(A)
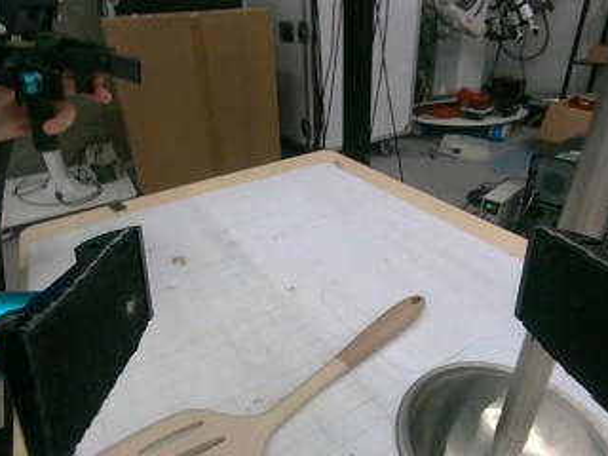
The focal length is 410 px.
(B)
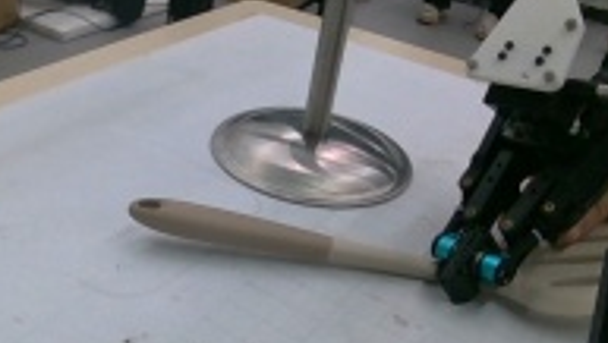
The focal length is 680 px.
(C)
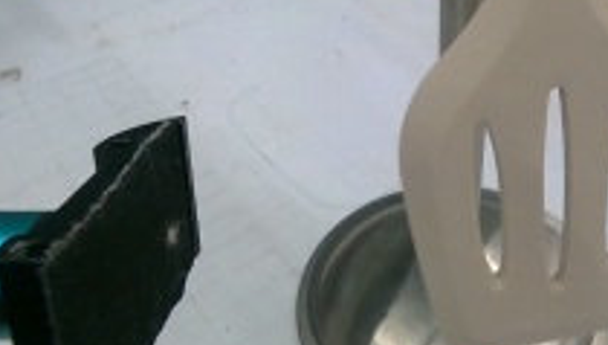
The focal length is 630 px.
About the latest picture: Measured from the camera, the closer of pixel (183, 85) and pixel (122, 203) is pixel (122, 203).
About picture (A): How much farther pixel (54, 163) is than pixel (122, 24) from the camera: 0.43 m.
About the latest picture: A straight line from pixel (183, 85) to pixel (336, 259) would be 0.21 m long.
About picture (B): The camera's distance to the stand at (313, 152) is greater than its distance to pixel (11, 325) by 0.19 m.
